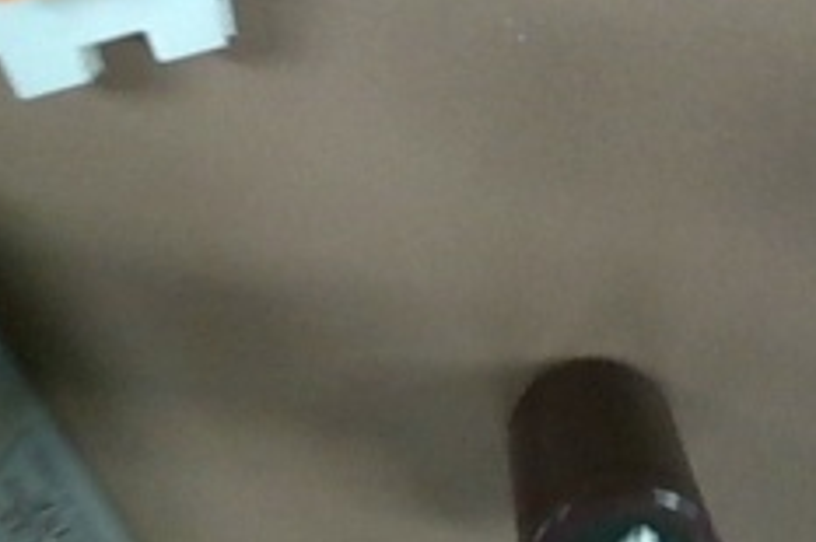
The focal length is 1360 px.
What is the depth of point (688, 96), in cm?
21.7
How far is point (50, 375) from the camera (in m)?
0.23
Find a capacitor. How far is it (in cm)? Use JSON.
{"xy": [611, 515], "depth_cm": 18.5}
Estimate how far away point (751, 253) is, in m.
0.23
